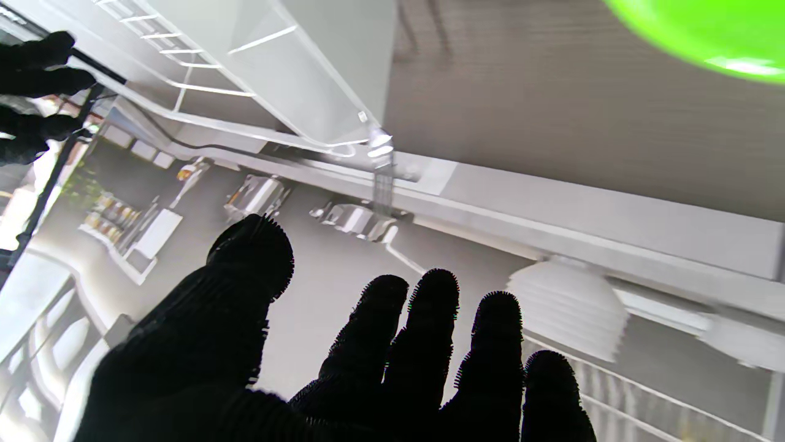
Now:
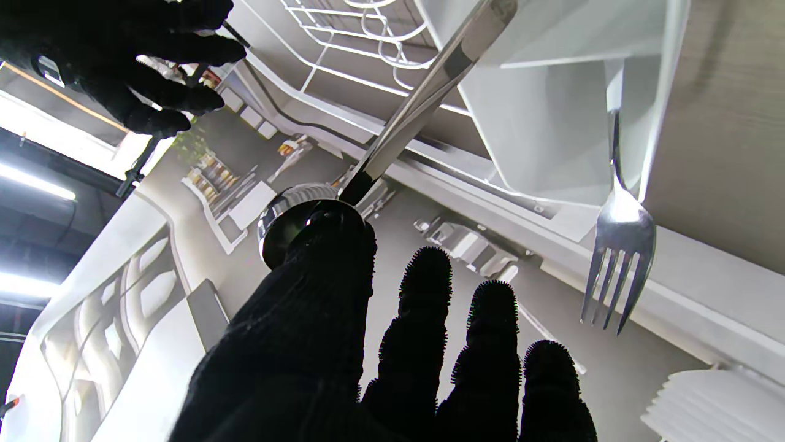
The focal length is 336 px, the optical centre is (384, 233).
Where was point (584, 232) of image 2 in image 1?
[442, 186]
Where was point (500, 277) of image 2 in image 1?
[384, 238]
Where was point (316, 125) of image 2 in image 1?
[211, 146]
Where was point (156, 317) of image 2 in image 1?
[73, 366]
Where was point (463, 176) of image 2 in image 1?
[345, 163]
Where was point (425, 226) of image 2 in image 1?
[320, 212]
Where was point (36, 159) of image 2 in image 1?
out of view
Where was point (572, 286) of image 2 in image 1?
[438, 230]
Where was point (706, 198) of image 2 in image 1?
[500, 135]
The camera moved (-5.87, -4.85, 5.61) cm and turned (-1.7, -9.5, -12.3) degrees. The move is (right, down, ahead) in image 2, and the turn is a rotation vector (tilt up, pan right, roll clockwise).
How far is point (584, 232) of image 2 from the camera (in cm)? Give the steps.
Match in image 1: (442, 186)
Lens distortion: small
With the camera's turn undone = (442, 186) rotated by (1.7, 9.5, 12.3) degrees = (512, 194)
Disparity in x = 512 − 584 = -72 px
Pixels from centre = 512 − 384 = 128 px
Depth = (focal length × move right − pixels from centre × move ahead) / disparity = (336 × (-5.87) − 128 × 5.61) / (-72) = (-1972.32 − 718.08) / (-72) = -2690.4 / (-72) = 37.4 cm
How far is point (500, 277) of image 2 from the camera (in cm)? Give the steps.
Match in image 1: (384, 238)
Lens distortion: small
With the camera's turn undone = (384, 238) rotated by (1.7, 9.5, 12.3) degrees = (440, 234)
Disparity in x = 440 − 500 = -60 px
Pixels from centre = 440 − 384 = 56 px
Depth = (focal length × move right − pixels from centre × move ahead) / disparity = (336 × (-5.87) − 56 × 5.61) / (-60) = (-1972.32 − 314.16) / (-60) = -2286.48 / (-60) = 38.1 cm
